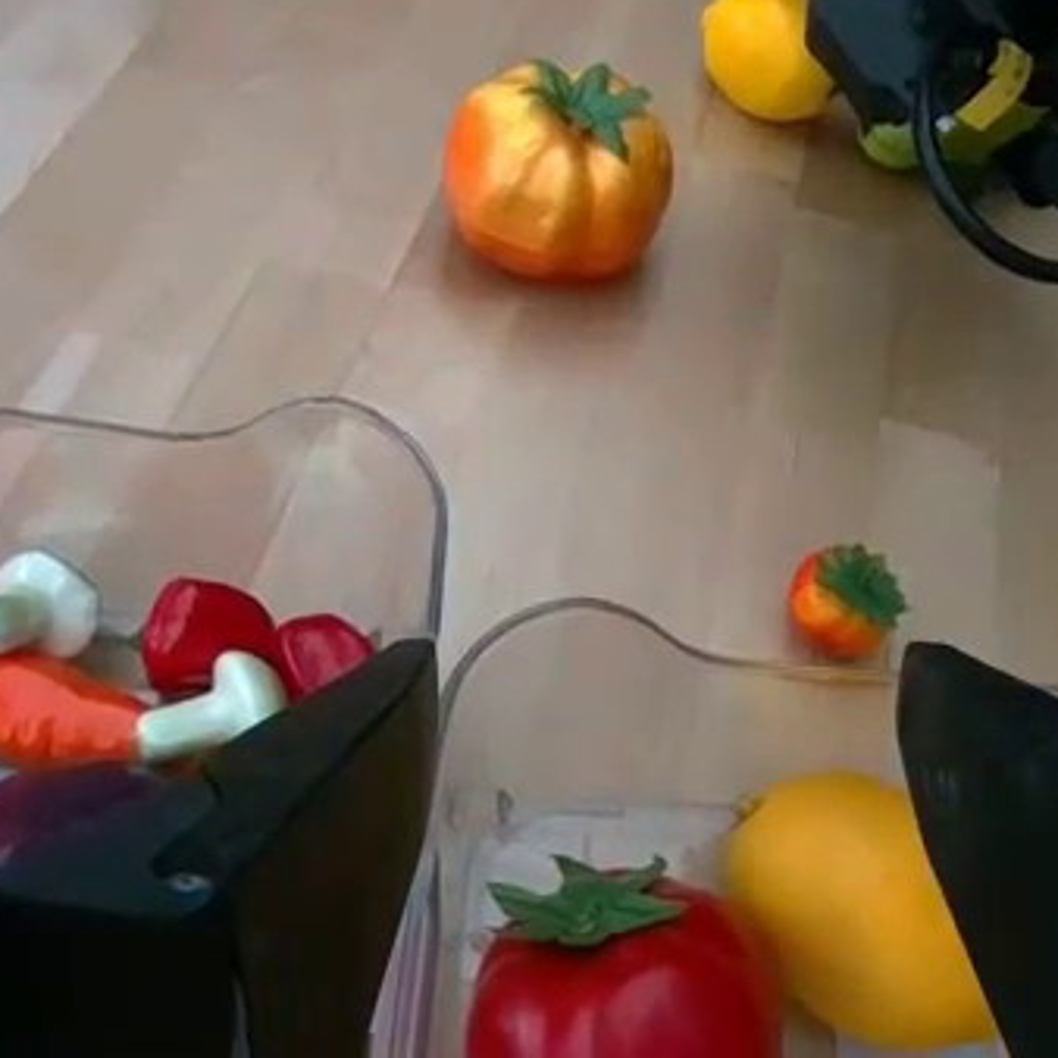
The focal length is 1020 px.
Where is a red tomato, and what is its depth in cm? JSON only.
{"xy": [624, 965], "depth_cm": 20.2}
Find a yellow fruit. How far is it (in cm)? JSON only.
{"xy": [834, 887], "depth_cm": 23.9}
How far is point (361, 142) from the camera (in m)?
0.403
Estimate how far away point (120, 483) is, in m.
0.313
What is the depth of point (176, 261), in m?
0.360
